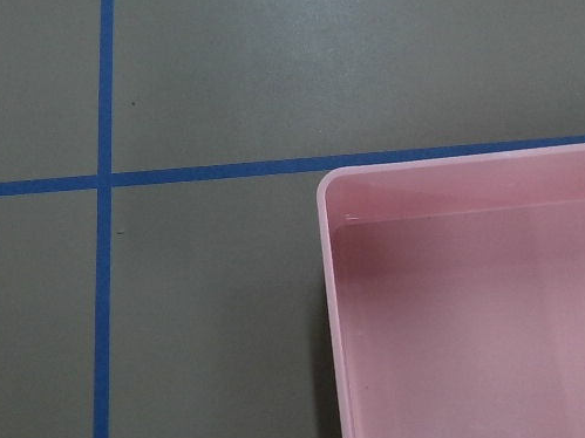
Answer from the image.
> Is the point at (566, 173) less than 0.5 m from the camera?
Yes
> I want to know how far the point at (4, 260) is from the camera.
It's roughly 0.377 m from the lens.
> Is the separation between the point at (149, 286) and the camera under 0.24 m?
No
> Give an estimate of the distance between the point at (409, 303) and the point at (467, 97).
Around 0.154 m.
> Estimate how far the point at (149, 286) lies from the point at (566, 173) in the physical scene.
0.272 m or so.
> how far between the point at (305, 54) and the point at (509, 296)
That's roughly 0.222 m.
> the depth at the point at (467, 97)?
Around 0.389 m.
